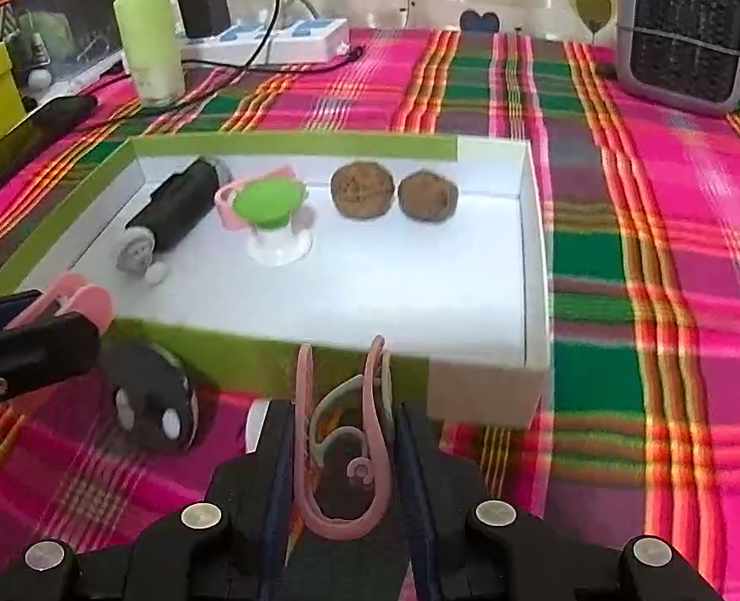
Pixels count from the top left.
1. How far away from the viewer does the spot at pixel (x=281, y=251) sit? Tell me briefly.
244 millimetres.
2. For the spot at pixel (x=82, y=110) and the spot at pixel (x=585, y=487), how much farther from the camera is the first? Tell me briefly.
248 millimetres behind.
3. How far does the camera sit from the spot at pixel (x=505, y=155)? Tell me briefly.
About 255 millimetres.
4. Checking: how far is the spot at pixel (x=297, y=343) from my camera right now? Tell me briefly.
I'd say 163 millimetres.
